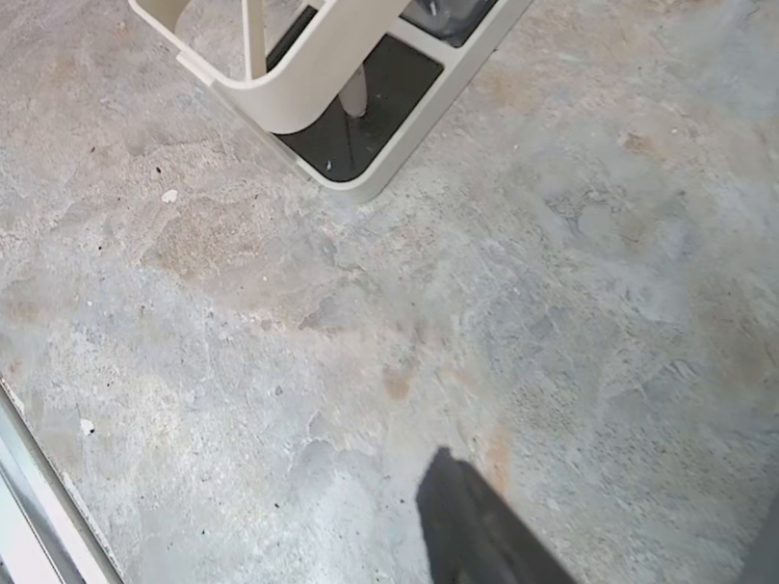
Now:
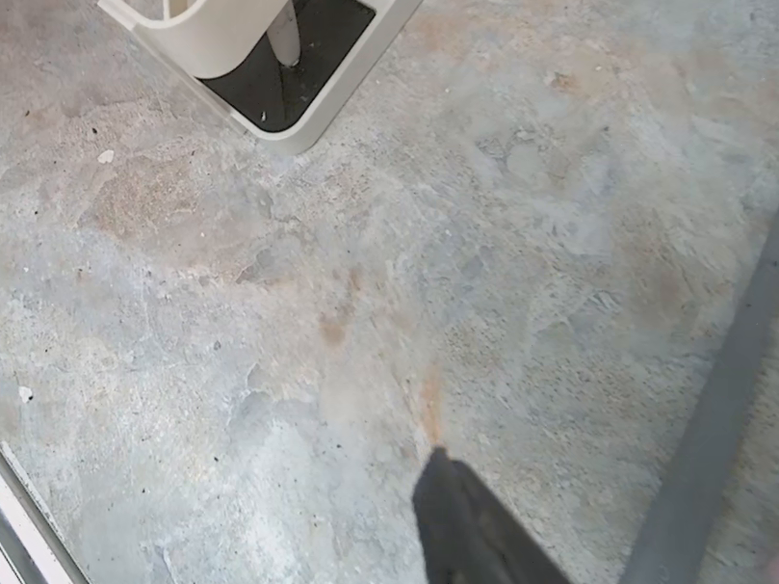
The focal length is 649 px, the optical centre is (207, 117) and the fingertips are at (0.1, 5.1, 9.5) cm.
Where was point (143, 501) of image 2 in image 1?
[203, 543]
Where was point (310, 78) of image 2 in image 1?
[376, 129]
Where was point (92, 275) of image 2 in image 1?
[155, 312]
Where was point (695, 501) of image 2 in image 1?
out of view
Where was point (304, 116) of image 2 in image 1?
[370, 167]
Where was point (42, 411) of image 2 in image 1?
[103, 445]
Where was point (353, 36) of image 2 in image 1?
[421, 89]
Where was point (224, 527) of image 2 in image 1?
[284, 575]
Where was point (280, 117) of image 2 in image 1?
[346, 167]
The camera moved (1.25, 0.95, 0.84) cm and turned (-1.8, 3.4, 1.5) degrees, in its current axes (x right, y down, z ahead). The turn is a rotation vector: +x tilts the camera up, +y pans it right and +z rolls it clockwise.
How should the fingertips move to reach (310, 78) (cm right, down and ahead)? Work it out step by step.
Match in image 1: (376, 129)
Lens distortion: small, but non-square pixels can throw off triangulation
Estimated depth ≈ 28.0 cm
Right of the camera = (x − centre x) × depth ÷ focal length = (310 − 207) × 28.0 ÷ 649 = 4.4 cm
Down from the camera = (y − centre y) × depth ÷ focal length = (78 − 117) × 28.0 ÷ 649 = -1.7 cm
From the fingertips = (right, down, depth) − fingertips = (4.4, -1.7, 28.0) − (0.1, 5.1, 9.5) = (4.3, -6.8, 18.5) cm
Between the fingers? no
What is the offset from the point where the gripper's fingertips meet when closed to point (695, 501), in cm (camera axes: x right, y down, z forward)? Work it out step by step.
Match in image 1: out of view, so can't triangulate
Estimated depth ≈ 19.4 cm
Right of the camera ≈ 14.7 cm
Down from the camera ≈ 10.7 cm
From the fingertips = (right, down, depth) − fingertips = (14.7, 10.7, 19.4) − (0.1, 5.1, 9.5) = (14.6, 5.6, 9.9) cm
Between the fingers? no
